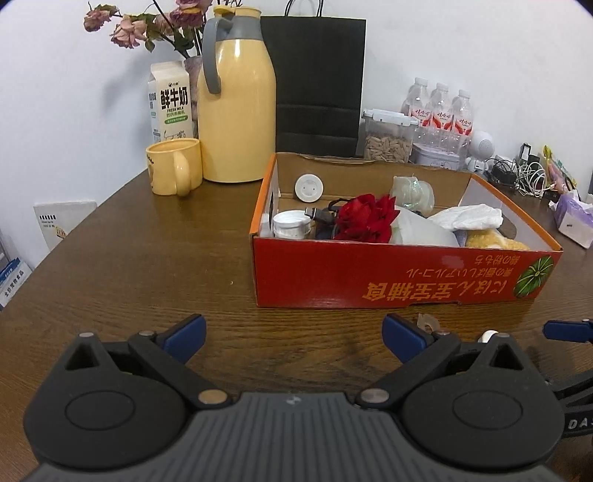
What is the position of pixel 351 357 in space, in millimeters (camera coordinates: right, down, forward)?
(42, 80, 188)

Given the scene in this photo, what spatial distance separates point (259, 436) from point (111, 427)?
33mm

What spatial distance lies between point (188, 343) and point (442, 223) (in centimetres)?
25.4

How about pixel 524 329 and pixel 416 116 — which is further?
pixel 416 116

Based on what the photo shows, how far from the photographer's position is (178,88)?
0.439m

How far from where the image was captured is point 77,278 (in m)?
0.240

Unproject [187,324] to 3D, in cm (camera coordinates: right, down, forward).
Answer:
(-4.9, 3.5, 11.7)

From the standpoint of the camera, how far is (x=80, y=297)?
21.8 cm

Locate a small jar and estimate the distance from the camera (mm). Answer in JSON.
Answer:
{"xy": [292, 224], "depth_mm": 287}

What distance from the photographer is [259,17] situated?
340 millimetres

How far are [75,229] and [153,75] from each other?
32.1 centimetres

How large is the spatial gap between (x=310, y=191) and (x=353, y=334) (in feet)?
0.770

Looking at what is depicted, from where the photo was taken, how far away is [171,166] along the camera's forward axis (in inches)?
15.01

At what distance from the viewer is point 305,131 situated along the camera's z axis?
53.5 centimetres

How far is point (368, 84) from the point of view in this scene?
0.564 meters

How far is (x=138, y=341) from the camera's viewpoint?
0.083m

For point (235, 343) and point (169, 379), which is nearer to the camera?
point (169, 379)

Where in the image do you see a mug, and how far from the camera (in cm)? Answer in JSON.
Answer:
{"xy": [174, 167], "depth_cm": 36.2}
